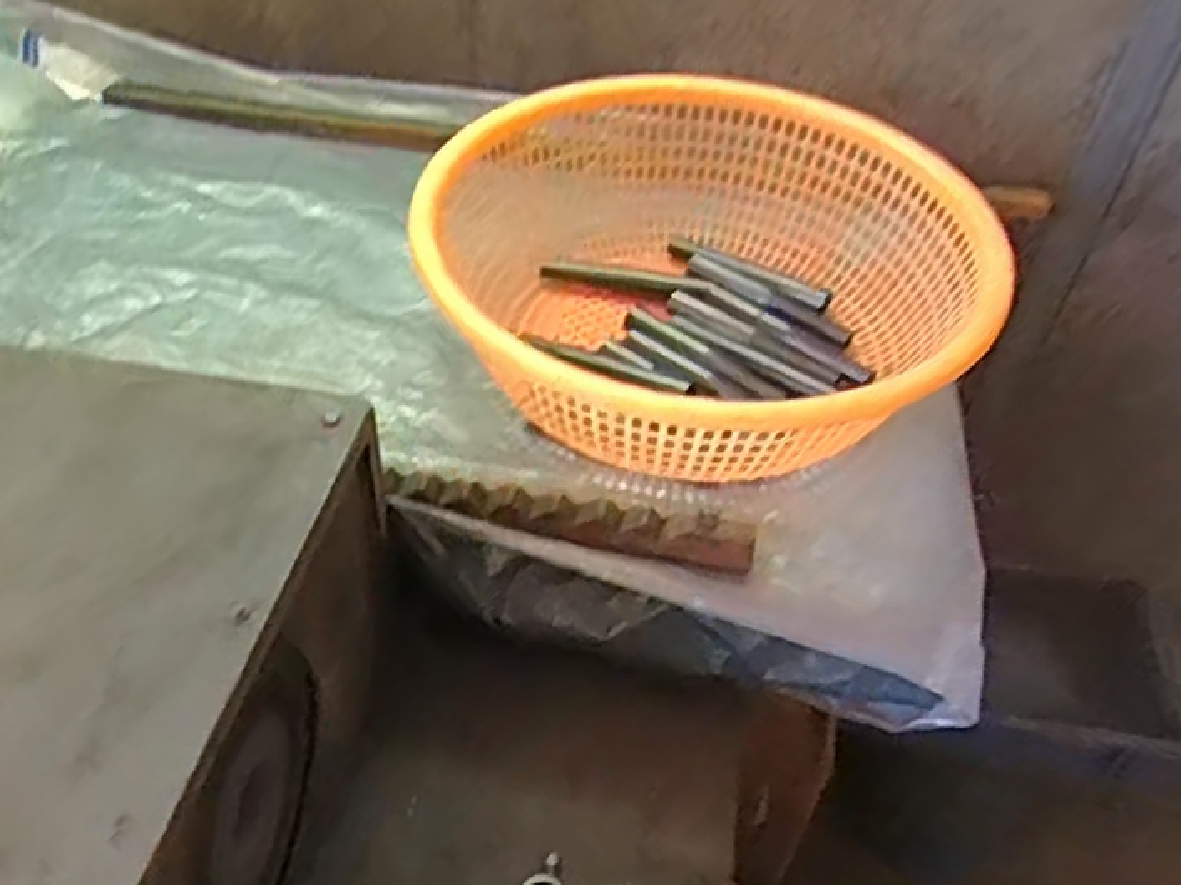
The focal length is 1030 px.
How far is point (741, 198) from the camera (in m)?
0.696
